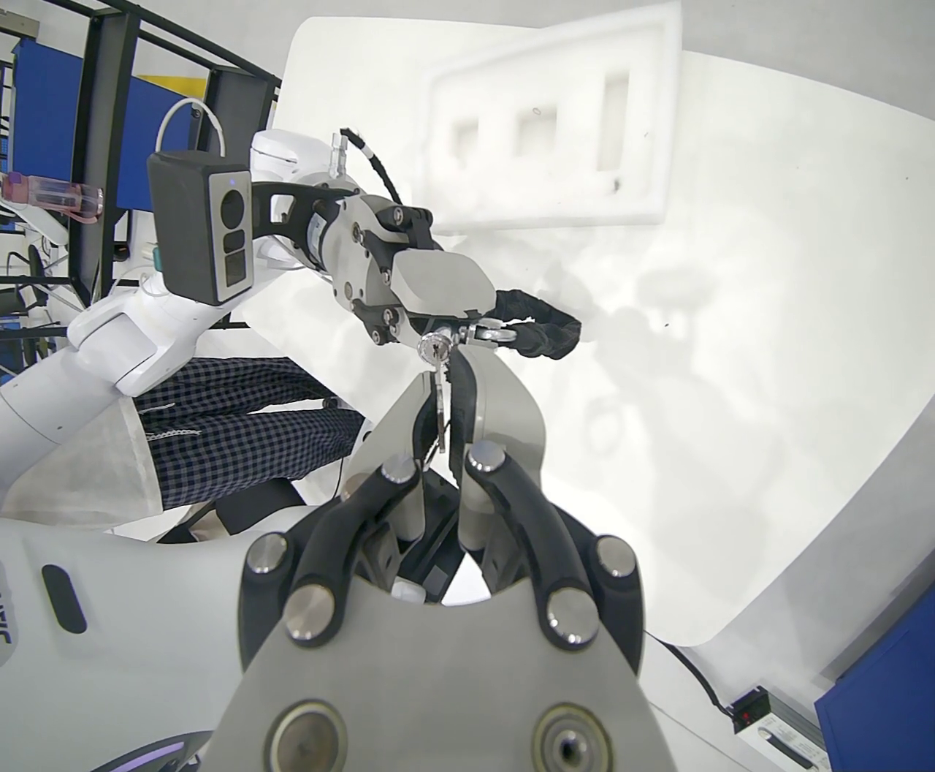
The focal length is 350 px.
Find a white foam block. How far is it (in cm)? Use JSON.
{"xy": [553, 127], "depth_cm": 38.6}
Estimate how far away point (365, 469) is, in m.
0.09
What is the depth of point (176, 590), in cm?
31.5
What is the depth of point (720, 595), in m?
0.38
